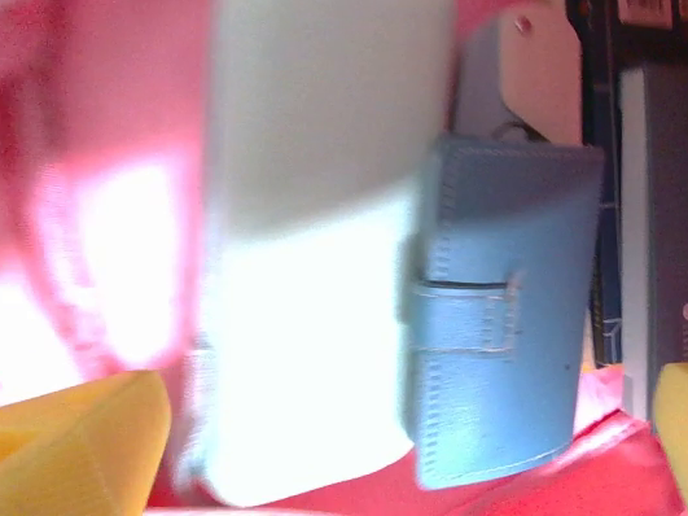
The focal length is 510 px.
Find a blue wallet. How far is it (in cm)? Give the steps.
Position in the image: (498, 301)
Endpoints: (478, 482), (516, 143)
Apparent span = sqrt((516 - 478)**2 + (482 - 143)**2) = 341 px
True span ~ 11.0 cm
Distance = focal length * true span / apparent span = 510 * 11.0 / 341 = 16.5 cm
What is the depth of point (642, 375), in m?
0.204
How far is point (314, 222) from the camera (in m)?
0.144
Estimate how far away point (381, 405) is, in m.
0.162
